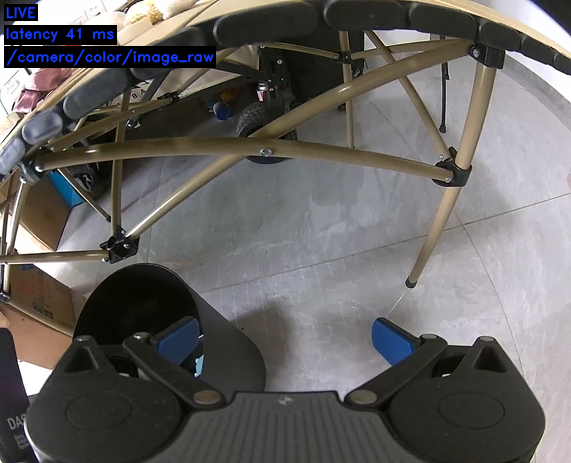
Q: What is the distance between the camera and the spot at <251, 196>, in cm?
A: 70.0
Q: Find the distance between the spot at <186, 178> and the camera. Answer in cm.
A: 79.5
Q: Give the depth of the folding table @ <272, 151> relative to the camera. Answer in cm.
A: 19.1
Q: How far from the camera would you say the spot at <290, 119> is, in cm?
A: 18.5
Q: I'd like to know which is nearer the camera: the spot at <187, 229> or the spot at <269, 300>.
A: spot at <269, 300>
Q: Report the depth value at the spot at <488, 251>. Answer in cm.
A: 50.3
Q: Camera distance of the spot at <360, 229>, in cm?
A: 59.3
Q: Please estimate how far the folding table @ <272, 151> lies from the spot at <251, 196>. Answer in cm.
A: 52.2
